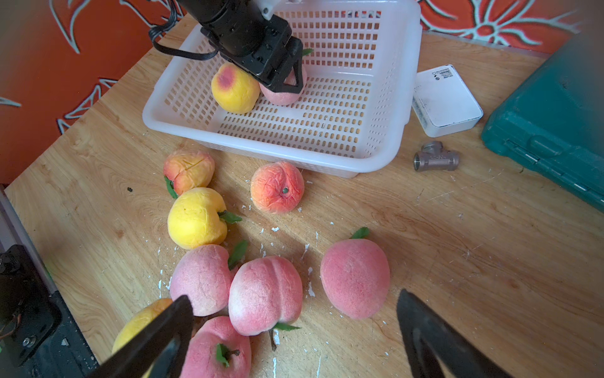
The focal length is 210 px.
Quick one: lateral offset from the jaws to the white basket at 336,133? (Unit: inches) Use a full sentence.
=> Compared with the fingertips, the white basket sits off to the side by 2.5 in to the right.
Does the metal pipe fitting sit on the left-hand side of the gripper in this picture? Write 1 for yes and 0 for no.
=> 0
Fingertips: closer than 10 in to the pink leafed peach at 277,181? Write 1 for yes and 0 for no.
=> 1
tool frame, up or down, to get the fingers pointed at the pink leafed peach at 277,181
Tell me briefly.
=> Go down.
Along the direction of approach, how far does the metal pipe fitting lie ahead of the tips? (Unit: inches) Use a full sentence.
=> Along the gripper's pointing direction, the metal pipe fitting lies ahead of the fingertips by 8.1 in.
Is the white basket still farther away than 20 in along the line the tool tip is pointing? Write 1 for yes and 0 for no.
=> 0
